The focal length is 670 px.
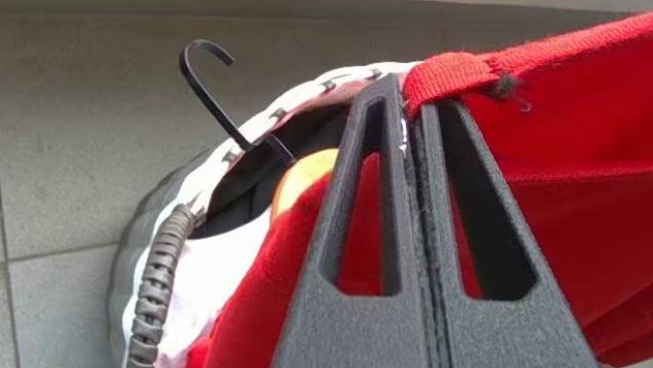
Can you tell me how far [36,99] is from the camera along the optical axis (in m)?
0.670

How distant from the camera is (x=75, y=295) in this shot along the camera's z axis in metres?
0.672

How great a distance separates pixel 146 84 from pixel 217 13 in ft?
0.401

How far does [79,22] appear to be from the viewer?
27.53 inches

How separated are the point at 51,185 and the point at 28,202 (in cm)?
2.6

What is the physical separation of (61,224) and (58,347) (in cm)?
11.6

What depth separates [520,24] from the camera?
3.528 ft

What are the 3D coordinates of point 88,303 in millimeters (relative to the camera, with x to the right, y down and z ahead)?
(-233, 116, 677)

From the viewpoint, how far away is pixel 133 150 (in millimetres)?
717

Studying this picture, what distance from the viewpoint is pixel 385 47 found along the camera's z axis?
0.922 m

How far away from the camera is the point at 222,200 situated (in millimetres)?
444

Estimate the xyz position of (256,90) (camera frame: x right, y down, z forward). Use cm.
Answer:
(-8.4, -11.4, 80.4)

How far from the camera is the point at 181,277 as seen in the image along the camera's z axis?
40.0cm

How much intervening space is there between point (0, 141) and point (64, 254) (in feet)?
0.410

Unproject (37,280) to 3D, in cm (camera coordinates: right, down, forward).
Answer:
(-27.4, 9.0, 65.5)

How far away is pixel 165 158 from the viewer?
737 millimetres

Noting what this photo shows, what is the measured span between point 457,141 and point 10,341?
625 millimetres
